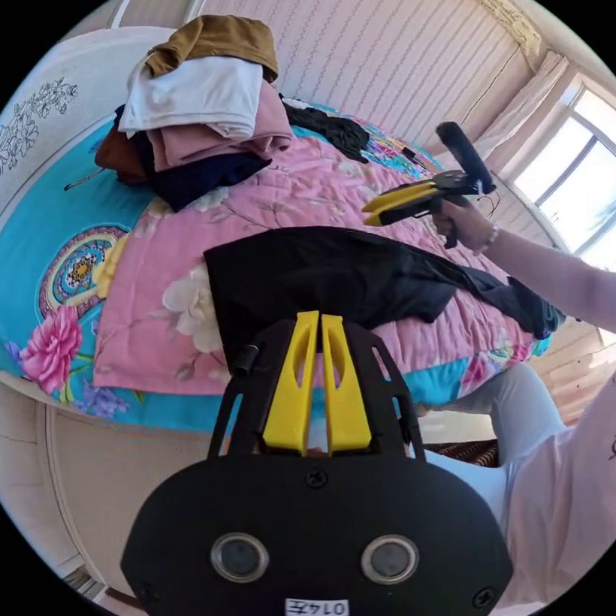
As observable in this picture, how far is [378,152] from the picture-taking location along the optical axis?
3.394 feet

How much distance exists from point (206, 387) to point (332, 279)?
262mm

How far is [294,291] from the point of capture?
1.103ft

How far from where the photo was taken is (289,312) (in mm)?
317

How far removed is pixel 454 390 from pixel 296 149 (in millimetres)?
916

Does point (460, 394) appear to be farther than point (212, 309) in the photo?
Yes

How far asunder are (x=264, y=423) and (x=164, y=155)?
421mm

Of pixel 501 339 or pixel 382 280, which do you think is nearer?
pixel 382 280

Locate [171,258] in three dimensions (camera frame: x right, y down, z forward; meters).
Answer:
(-0.223, -0.080, 0.302)

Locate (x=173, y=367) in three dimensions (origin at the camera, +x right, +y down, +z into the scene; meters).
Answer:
(-0.181, 0.078, 0.247)

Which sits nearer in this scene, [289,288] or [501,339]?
[289,288]

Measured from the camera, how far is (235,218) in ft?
1.26

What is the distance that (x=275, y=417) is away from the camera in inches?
2.62

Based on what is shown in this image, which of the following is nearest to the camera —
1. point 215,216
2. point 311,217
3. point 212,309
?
point 212,309

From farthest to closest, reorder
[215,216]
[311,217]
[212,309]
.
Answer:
[311,217] → [215,216] → [212,309]

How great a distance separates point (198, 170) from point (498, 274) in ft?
3.96

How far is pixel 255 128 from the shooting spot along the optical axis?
299 mm

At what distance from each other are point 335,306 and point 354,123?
1.33 meters

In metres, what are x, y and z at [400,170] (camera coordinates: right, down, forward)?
(0.499, -0.773, 0.971)

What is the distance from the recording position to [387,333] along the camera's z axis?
14.85 inches

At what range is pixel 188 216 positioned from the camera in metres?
0.35

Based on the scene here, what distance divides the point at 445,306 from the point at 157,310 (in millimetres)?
605

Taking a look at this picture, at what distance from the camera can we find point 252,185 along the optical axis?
47.0 centimetres
